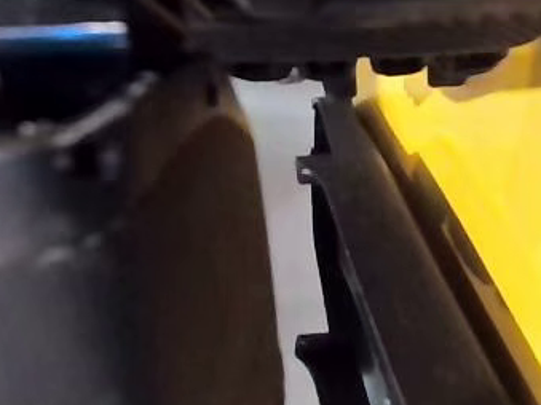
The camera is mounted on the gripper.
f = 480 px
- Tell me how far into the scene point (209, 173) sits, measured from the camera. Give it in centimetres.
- Its depth is about 6.5 centimetres.
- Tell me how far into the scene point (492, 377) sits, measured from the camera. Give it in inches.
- That's 4.4 inches.
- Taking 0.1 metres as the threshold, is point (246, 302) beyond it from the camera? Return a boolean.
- false
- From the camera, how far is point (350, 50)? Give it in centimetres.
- Point (350, 50) sits about 6.7 centimetres away.
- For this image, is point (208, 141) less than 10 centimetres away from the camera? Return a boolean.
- true
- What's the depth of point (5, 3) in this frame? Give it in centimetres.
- Around 5.4 centimetres.
